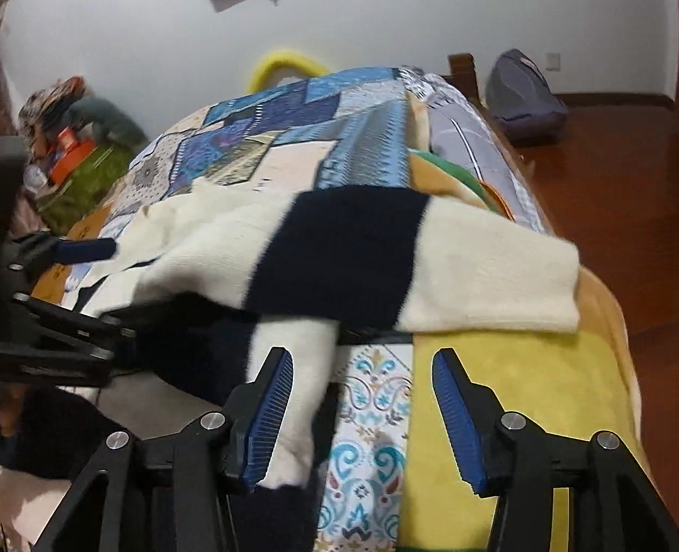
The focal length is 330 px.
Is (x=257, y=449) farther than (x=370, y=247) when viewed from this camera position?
No

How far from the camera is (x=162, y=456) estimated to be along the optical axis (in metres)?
0.067

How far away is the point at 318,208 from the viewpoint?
229mm

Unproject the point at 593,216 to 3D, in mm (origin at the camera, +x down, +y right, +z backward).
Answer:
(-197, 830, -856)

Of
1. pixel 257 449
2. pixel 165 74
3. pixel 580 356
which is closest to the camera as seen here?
pixel 257 449

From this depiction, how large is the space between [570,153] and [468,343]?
4.358 feet

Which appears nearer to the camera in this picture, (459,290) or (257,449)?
(257,449)

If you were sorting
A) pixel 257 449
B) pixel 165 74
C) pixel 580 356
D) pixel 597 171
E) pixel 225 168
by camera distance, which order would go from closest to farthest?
1. pixel 257 449
2. pixel 580 356
3. pixel 225 168
4. pixel 597 171
5. pixel 165 74

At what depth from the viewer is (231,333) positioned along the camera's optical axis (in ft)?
0.700

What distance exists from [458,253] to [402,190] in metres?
0.065

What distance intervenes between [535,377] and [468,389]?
4.66 inches

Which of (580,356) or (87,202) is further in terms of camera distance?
(87,202)

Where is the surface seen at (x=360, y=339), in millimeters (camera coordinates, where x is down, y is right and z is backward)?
(43, 14, -222)

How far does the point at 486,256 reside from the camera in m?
0.217

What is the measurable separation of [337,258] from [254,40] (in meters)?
1.450

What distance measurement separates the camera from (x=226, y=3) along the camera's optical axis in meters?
1.023

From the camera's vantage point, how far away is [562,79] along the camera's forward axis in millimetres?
1175

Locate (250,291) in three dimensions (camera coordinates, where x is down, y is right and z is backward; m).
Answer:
(0.010, -0.056, -0.207)

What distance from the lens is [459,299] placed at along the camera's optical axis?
209 millimetres

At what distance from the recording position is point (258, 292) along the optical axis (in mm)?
207

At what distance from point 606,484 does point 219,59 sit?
1.692 metres

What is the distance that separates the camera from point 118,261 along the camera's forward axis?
362 mm

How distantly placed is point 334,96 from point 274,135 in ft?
0.738
